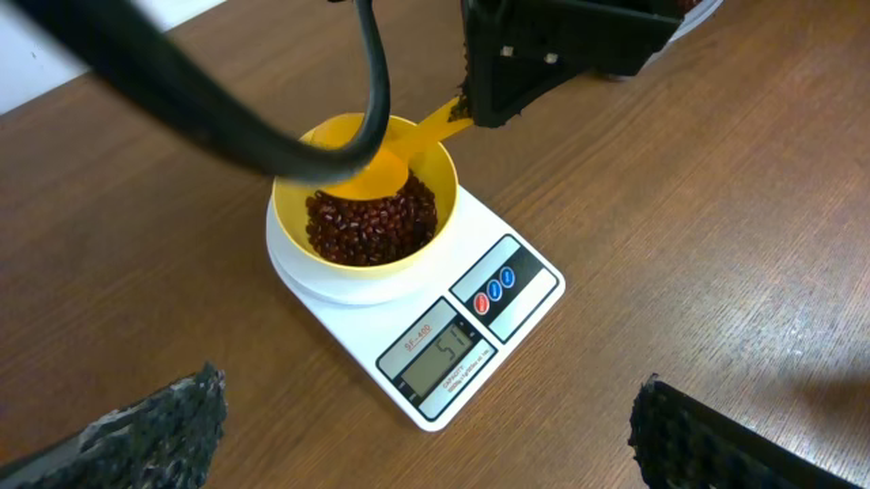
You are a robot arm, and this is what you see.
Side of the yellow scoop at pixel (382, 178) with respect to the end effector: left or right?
Left

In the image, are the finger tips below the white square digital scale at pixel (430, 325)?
Yes

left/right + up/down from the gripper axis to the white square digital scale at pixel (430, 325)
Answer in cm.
Left: 0.3 centimetres and down: 11.6 centimetres

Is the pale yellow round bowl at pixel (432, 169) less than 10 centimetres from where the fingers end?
No

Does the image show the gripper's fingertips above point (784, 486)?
Yes

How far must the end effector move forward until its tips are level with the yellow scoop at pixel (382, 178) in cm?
Roughly 21.7 centimetres

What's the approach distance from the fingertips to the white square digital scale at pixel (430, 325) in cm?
Roughly 18.5 centimetres

